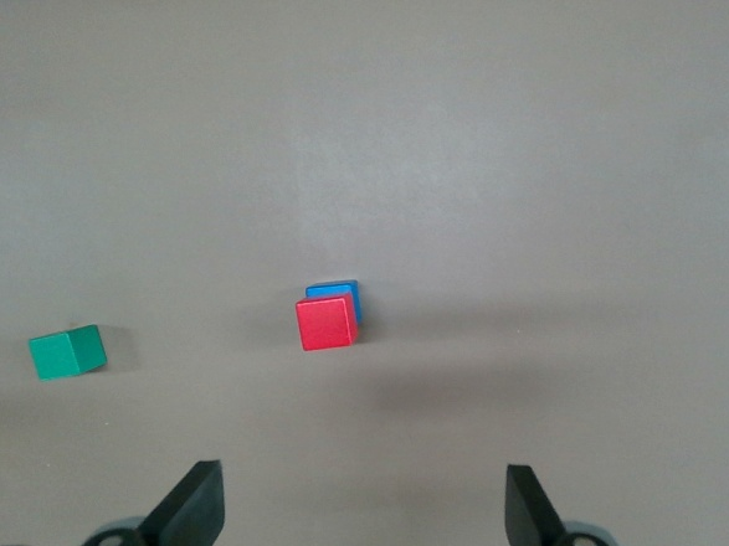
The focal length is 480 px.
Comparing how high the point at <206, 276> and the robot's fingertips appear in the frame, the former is higher.
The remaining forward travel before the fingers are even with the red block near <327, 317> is 12.0 inches.
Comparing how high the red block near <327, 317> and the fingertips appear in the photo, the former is higher.
